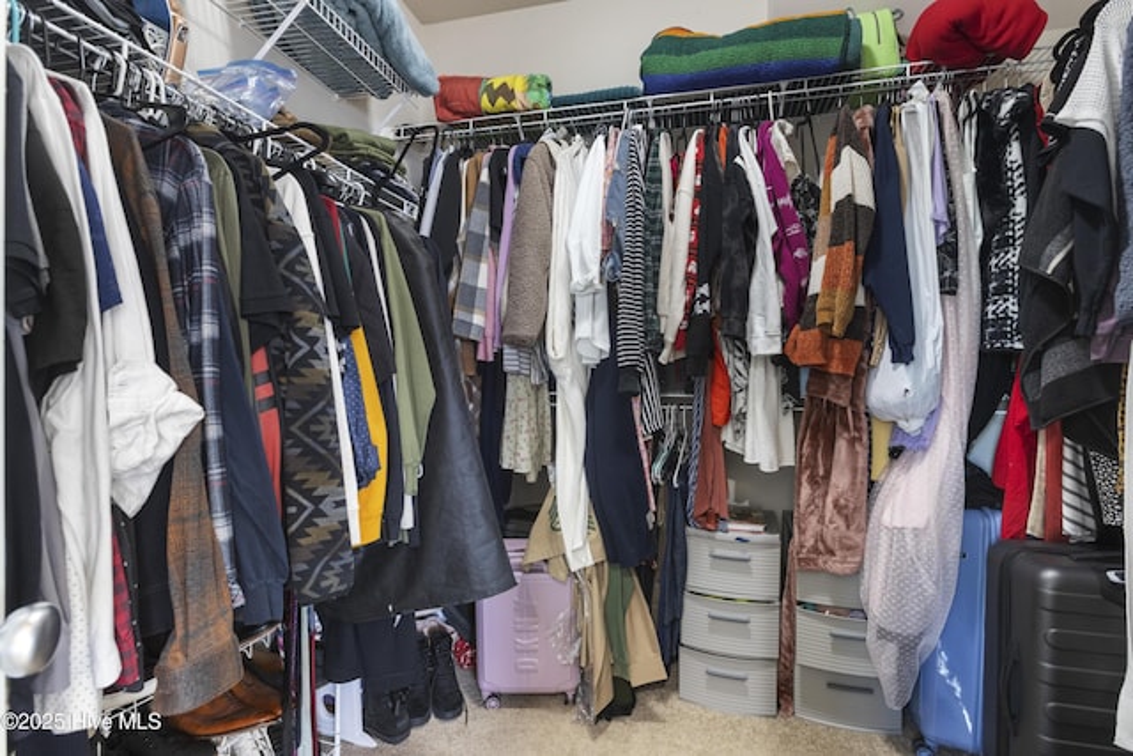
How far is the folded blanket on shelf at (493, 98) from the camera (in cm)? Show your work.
Edge pixels: (433, 99), (551, 97)
Physical size ≈ 39.7 cm
Size in pixels = sqrt((551 - 433)^2 + (99 - 97)^2) = 118 px
Focal length ≈ 580 px
Distance = focal length * physical size / size in pixels = 580 * 39.7 / 118 = 195.1 cm
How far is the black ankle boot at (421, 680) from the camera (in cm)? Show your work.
Edge pixels: (419, 632), (419, 726)
Physical size ≈ 28.5 cm
Size in pixels = 726 - 632 = 94 px
Distance = focal length * physical size / size in pixels = 580 * 28.5 / 94 = 175.9 cm
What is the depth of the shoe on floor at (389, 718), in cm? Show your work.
Edge pixels: (390, 691), (391, 745)
Physical size ≈ 15.0 cm
Size in pixels = sqrt((391 - 390)^2 + (745 - 691)^2) = 54 px
Distance = focal length * physical size / size in pixels = 580 * 15.0 / 54 = 161.1 cm
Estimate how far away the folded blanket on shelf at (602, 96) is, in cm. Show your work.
Edge pixels: (550, 102), (641, 90)
Physical size ≈ 30.4 cm
Size in pixels = sqrt((641 - 550)^2 + (102 - 90)^2) = 92 px
Distance = focal length * physical size / size in pixels = 580 * 30.4 / 92 = 191.7 cm
